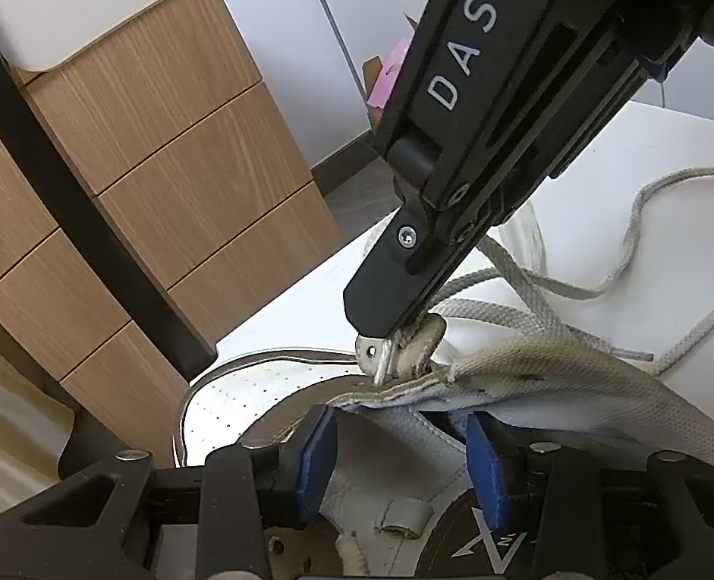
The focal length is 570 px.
Judging by eye, the spot at pixel 221,256 is 68 centimetres from the camera.
The distance separating the spot at pixel 251,195 and the spot at pixel 76,160 is roughly 22 centimetres.
Judging by eye, the spot at pixel 76,160 is 53 centimetres from the camera.
